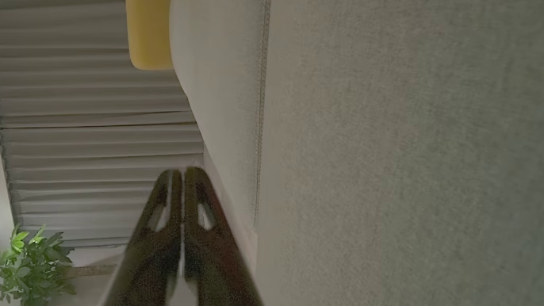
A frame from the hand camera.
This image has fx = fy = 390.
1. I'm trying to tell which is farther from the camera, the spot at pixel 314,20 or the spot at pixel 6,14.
The spot at pixel 6,14
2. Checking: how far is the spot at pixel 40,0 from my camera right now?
3.11 meters
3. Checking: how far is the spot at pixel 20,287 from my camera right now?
3.00 meters
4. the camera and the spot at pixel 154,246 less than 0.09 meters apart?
Yep
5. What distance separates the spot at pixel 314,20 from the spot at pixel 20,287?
3.72 meters
